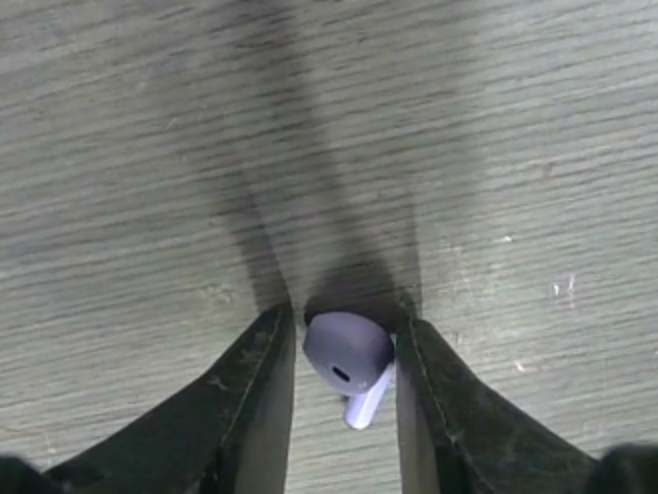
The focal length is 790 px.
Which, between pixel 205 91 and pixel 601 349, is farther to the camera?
pixel 601 349

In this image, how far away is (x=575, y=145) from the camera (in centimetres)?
12.6

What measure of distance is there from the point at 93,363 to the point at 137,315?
0.054 ft

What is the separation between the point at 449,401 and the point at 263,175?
50mm

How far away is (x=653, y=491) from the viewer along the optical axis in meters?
0.034

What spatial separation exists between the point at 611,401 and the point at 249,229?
0.298 feet

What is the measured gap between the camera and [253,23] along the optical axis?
111 mm

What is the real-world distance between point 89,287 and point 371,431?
0.069 metres

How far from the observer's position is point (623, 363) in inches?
6.37

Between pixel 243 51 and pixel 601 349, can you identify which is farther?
pixel 601 349

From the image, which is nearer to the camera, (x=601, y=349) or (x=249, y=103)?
(x=249, y=103)

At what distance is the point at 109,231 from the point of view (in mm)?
133

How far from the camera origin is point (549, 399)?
0.551 ft

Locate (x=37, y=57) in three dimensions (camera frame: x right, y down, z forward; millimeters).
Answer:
(-42, -27, 112)

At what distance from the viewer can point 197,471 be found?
0.245ft

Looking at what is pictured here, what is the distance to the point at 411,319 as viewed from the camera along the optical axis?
0.136 m

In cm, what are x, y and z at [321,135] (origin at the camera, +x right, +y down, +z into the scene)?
(-0.1, -1.7, 12.3)

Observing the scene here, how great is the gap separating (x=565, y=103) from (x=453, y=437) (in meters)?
0.060

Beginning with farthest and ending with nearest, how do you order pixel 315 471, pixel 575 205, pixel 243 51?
pixel 315 471 > pixel 575 205 > pixel 243 51

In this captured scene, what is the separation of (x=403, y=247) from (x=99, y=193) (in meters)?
0.052

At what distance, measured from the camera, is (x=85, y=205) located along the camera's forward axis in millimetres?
129

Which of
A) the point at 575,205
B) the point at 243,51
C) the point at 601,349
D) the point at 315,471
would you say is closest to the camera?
the point at 243,51

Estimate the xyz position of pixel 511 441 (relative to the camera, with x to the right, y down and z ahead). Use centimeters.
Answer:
(2.0, 2.1, 8.5)
